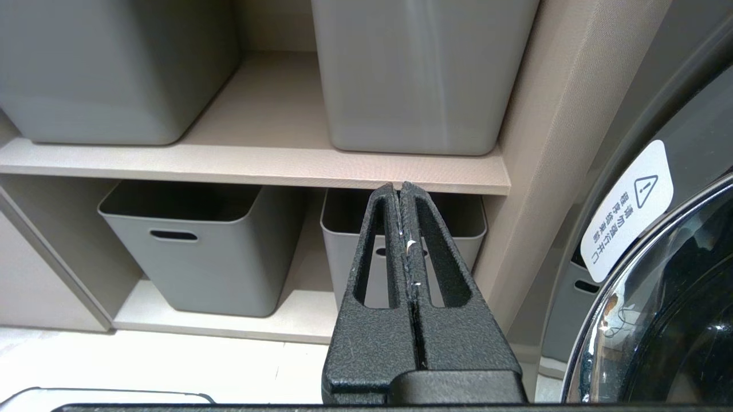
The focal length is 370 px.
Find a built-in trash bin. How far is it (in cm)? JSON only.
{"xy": [207, 233], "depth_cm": 59.6}
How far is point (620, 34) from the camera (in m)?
0.30
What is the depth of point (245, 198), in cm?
89.5
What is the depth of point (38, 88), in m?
0.46
